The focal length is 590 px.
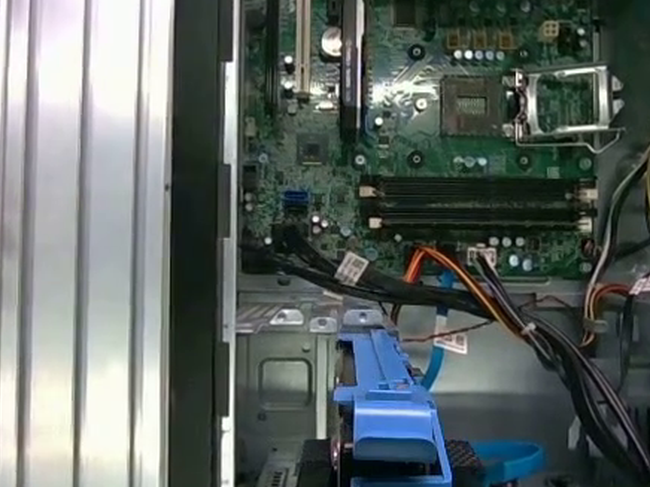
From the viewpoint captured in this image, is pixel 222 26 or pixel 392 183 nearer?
pixel 222 26

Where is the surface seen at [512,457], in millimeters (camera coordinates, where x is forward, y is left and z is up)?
(255, -82, -94)

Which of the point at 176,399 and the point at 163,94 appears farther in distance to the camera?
the point at 163,94

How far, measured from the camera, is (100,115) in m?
0.43

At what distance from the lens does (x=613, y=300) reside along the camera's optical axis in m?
0.37

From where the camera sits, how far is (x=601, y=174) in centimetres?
41.4

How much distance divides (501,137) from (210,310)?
0.830ft

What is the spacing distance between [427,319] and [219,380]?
0.16 m

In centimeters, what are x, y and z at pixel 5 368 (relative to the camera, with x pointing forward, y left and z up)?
(42.8, 22.8, -8.9)

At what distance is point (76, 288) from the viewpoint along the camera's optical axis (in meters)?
0.43

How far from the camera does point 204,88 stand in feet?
0.83

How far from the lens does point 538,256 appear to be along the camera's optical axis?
40.5 centimetres

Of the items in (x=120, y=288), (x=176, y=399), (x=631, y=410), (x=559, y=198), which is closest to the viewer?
(x=176, y=399)

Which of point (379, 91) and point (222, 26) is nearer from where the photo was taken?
point (222, 26)

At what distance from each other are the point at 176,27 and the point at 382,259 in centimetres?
21.2

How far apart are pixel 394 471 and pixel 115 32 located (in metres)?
0.40

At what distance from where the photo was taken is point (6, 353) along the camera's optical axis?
0.43 metres

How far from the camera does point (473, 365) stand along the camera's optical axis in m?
0.42

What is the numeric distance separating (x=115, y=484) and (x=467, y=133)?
0.35 metres

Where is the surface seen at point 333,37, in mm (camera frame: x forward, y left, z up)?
(406, -6, 142)

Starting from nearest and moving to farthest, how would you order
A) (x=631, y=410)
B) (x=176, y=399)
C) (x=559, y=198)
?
(x=176, y=399) < (x=631, y=410) < (x=559, y=198)

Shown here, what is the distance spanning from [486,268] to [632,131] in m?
0.13

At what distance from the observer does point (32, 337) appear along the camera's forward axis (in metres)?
0.43
